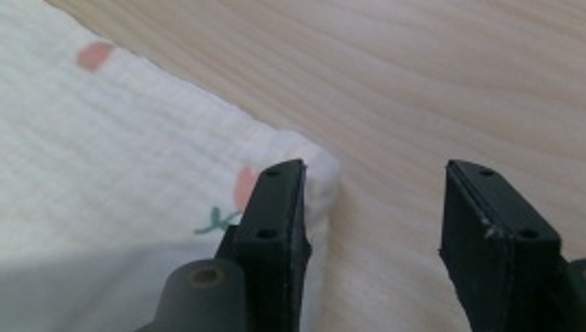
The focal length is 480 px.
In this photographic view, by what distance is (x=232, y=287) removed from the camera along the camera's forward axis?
0.068m

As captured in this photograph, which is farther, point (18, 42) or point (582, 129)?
point (18, 42)

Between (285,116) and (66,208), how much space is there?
79mm

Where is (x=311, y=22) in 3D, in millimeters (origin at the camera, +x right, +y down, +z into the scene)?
(8, -58, 192)

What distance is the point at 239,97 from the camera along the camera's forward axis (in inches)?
6.96

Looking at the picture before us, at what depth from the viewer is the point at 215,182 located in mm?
158

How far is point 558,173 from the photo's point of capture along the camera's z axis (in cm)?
14.0

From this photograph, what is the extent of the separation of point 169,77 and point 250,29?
38 mm

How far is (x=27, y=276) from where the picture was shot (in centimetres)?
15.1

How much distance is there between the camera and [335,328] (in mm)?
127

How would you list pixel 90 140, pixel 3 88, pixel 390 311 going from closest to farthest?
pixel 390 311, pixel 90 140, pixel 3 88

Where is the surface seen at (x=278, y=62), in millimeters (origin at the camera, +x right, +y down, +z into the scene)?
(-5, -40, 183)

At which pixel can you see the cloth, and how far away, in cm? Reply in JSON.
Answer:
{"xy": [36, 147], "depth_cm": 17.9}

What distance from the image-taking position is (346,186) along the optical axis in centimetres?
15.0

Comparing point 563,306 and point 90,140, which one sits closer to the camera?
point 563,306

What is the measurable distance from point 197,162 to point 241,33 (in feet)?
0.202

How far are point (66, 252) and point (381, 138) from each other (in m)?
0.106

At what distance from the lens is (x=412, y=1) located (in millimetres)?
190
